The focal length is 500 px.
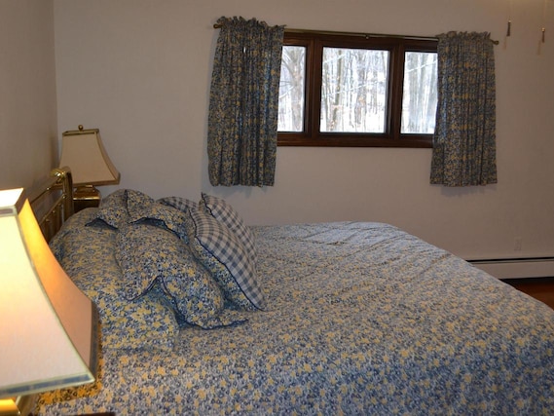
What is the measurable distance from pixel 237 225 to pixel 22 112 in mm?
1072

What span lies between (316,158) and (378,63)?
89 centimetres

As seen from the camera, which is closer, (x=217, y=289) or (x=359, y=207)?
(x=217, y=289)

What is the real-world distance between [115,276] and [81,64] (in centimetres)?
231

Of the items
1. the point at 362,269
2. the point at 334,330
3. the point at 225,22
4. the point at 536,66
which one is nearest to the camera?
the point at 334,330

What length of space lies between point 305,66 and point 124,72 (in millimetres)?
1306

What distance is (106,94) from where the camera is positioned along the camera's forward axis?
342cm

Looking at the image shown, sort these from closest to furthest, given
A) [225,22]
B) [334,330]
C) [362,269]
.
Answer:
[334,330] < [362,269] < [225,22]

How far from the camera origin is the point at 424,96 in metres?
4.00

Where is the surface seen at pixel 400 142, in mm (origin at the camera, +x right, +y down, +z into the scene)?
(983, -518, 3946)

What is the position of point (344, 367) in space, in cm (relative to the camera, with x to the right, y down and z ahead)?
(20, 47, 147)

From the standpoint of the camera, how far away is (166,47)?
11.3 ft

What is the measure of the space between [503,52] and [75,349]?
13.8 feet

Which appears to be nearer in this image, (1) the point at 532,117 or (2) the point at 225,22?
(2) the point at 225,22

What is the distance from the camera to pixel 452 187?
411 centimetres

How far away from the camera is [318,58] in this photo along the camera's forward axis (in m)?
3.70

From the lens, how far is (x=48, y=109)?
2.94 meters

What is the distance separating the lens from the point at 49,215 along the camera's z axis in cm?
215

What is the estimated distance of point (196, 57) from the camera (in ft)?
11.5

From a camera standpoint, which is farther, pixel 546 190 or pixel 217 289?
pixel 546 190

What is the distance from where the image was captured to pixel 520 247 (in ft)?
14.3

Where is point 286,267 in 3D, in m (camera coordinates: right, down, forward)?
(0.05, 0.27, 2.30)

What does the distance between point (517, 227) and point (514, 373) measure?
10.0 feet
